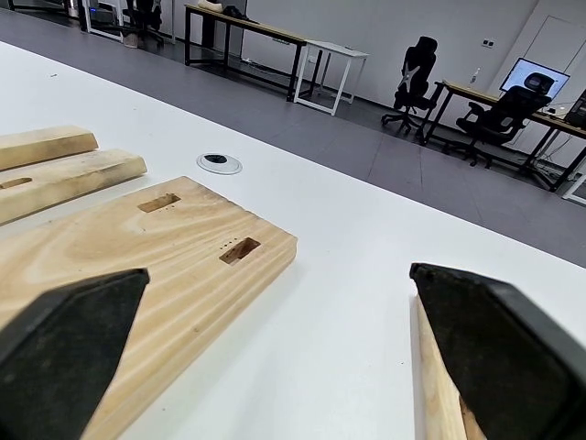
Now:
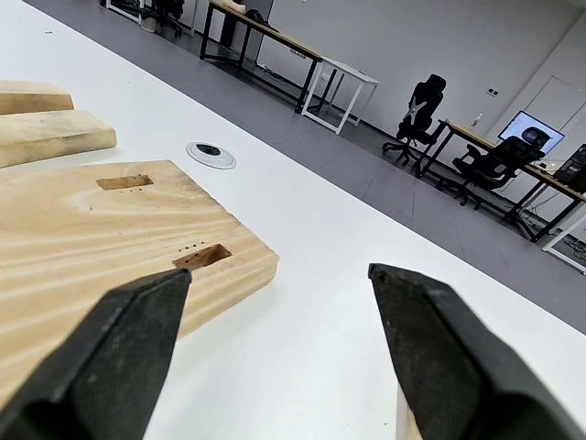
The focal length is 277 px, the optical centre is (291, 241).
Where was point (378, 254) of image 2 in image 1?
[385, 227]
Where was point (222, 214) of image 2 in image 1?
[243, 213]
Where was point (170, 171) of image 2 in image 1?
[189, 186]
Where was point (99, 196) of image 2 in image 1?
[145, 218]
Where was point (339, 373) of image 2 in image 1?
[361, 331]
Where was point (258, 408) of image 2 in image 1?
[298, 364]
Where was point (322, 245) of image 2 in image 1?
[332, 227]
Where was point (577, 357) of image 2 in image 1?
out of view
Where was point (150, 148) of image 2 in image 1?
[167, 166]
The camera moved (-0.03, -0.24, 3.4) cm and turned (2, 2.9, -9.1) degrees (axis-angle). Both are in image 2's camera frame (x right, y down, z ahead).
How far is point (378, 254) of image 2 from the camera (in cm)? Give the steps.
In image 1: (385, 227)
Lens distortion: small
Without the rotation = (385, 227) rotated by (-2, -2.9, 9.1) degrees = (370, 250)
Disparity in x = 370 - 378 = -8 px, too small to triangulate
Depth by eye ≈ 32.8 cm
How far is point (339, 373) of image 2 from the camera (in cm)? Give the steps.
In image 1: (361, 331)
Lens distortion: small
Without the rotation = (361, 331) rotated by (-2, -2.9, 9.1) degrees = (331, 350)
Disparity in y = 350 - 373 = -23 px
Pixels from centre = 350 - 241 = 109 px
Depth = (focal length * move down - pixels from centre * move ahead) / disparity = (277 * (-0.24) - 109 * 3.4) / (-23) = (-66.48 - 370.6) / (-23) = -437.08 / (-23) = 19.0 cm
